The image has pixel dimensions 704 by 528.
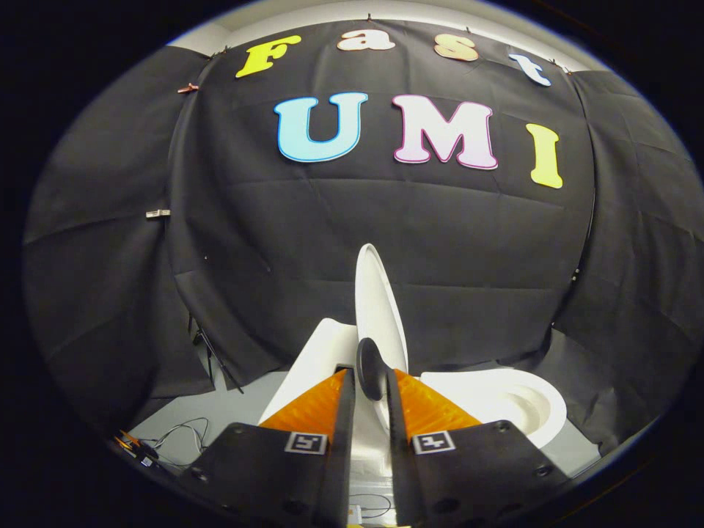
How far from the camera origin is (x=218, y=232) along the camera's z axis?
0.872 meters

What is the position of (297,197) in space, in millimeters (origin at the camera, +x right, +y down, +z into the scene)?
(-198, -270, 798)

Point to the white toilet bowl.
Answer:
(510,403)

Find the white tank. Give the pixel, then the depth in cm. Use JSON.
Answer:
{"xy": [316, 355], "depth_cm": 44.9}

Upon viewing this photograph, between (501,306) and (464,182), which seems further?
(501,306)

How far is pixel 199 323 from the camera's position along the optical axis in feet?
3.115

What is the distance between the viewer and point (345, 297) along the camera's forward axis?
0.919m

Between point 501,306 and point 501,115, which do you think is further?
point 501,306

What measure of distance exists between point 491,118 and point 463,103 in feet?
0.413

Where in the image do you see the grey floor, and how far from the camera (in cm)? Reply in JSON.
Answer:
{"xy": [243, 403], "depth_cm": 102.5}

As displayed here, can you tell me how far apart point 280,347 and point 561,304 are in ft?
4.739

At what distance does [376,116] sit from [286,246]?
640 millimetres

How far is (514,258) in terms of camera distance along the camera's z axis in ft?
2.516

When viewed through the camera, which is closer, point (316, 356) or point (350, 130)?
point (316, 356)

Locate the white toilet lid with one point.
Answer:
[378, 300]

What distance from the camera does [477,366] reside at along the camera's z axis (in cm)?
105.5

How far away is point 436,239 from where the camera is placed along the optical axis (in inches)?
31.20

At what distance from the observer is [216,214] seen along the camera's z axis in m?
0.849

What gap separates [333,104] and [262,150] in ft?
1.071

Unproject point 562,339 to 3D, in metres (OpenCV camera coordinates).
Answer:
(1.075, 0.448, 0.785)

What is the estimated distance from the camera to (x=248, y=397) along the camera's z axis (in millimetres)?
1071
